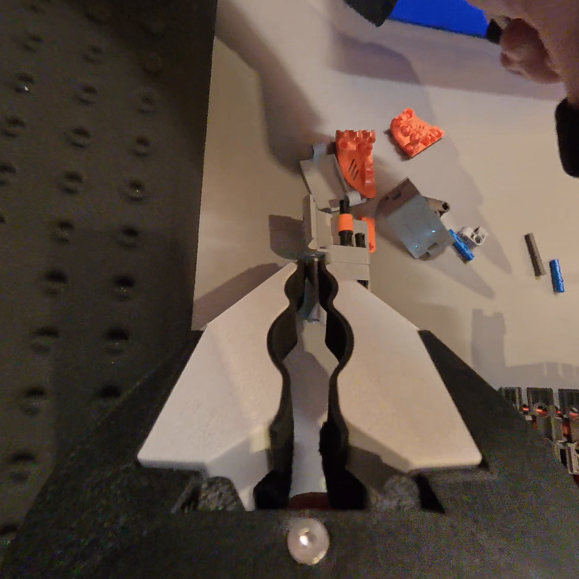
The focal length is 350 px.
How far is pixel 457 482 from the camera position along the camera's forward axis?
5.8 cm

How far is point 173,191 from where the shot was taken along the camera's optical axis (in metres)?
0.168

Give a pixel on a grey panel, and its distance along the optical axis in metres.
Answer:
[415,226], 0.201 metres

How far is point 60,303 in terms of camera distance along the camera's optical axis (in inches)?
5.56

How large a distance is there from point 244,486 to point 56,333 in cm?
10.5

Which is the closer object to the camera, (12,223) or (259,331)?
(259,331)

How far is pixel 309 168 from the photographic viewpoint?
20.5cm

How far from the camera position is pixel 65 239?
14.8cm

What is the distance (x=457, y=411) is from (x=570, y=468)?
0.454 feet

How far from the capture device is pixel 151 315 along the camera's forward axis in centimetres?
15.0

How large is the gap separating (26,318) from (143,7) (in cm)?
16.0

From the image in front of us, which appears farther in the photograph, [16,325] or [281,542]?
[16,325]

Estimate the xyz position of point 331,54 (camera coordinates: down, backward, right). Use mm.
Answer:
(-155, -236, 29)

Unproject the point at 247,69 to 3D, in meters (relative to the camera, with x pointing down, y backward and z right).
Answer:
(-0.131, -0.215, -0.024)

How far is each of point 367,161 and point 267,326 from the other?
0.154 m

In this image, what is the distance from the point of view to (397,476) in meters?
0.061

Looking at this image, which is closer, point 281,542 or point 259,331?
point 281,542

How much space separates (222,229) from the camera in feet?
0.613
